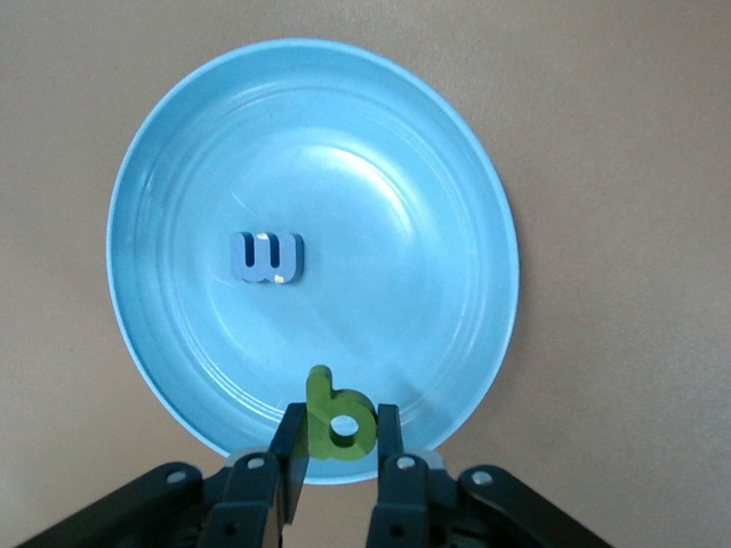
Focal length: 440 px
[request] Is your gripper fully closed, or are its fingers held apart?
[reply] Partly open, around an object
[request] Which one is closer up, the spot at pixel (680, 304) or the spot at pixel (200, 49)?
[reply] the spot at pixel (680, 304)
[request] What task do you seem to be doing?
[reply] You seem to be moving a green letter b onto or off a blue plate that has a blue letter on it.
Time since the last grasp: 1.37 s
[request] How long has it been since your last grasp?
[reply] 1.37 s
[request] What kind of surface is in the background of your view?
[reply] It is a plain, flat, greyish-brown surface.
